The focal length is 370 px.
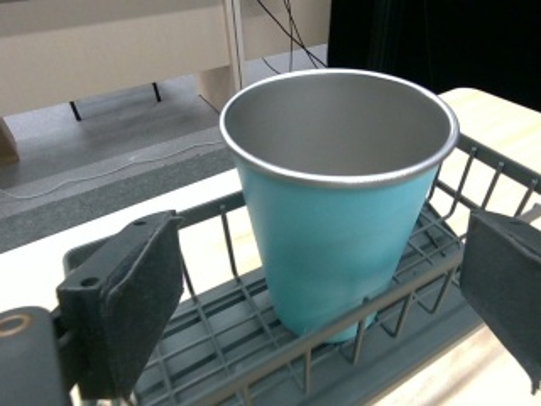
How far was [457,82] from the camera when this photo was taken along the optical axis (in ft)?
3.74

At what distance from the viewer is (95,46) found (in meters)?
1.30

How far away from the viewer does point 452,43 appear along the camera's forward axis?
1.11 metres

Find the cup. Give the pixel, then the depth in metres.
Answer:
(337,198), 0.113 metres

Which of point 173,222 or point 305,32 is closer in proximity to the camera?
point 173,222

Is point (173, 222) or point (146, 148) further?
point (146, 148)

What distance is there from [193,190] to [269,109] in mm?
220

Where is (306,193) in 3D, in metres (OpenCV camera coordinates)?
(0.011, -0.003, 0.115)

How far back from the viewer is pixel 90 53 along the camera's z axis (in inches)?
51.21

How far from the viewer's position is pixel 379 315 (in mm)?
223

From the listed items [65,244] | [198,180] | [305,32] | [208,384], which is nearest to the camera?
[208,384]

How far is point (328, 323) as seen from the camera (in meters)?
0.13

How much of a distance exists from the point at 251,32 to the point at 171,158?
2.095 feet

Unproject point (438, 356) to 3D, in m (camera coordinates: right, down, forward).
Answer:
(0.103, 0.094, 0.219)

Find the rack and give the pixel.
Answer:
(516, 180)

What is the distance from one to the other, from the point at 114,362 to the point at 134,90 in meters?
2.39

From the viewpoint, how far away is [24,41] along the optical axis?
119.2cm

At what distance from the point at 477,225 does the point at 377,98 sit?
9.2 centimetres

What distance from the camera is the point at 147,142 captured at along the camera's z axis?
1746mm
